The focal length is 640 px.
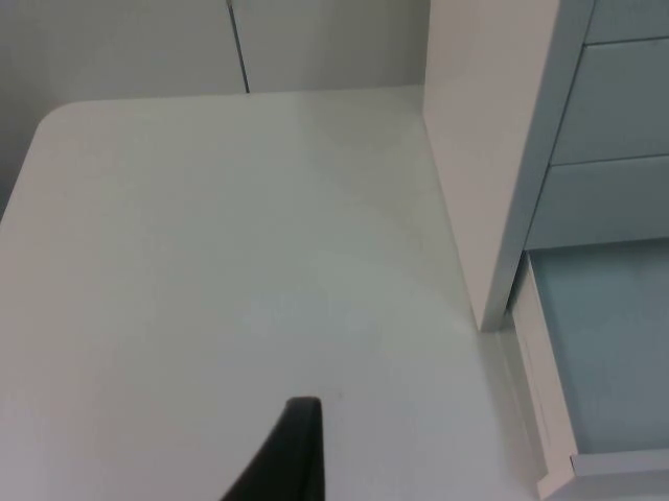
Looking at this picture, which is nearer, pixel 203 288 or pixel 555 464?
pixel 555 464

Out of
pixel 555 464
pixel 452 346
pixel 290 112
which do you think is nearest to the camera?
pixel 555 464

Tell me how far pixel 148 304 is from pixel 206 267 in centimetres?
5.5

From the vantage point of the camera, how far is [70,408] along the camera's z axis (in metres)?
0.466

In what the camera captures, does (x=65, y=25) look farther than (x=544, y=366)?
Yes

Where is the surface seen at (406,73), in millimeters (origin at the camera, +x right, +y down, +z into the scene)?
(70, -196, 668)

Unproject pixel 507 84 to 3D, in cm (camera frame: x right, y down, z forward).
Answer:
(9.3, -9.8, 35.4)

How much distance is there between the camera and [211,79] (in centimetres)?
66.7

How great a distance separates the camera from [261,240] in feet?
1.830

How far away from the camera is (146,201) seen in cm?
59.2

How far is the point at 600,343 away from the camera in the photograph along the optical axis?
47.9 centimetres

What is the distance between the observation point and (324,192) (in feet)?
1.936

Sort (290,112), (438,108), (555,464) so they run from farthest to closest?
(290,112), (438,108), (555,464)

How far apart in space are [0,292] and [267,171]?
25.0 cm

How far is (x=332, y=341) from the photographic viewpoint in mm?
491

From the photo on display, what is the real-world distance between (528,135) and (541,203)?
5.8cm

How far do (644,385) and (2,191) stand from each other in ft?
2.366

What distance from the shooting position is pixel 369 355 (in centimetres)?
48.2

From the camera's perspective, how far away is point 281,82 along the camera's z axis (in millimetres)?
673

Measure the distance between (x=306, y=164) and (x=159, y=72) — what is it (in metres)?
0.187

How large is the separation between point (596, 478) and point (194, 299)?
0.320 metres

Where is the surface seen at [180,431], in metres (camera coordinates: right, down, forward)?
(-0.111, 0.119, 0.451)

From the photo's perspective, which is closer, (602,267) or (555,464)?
(555,464)
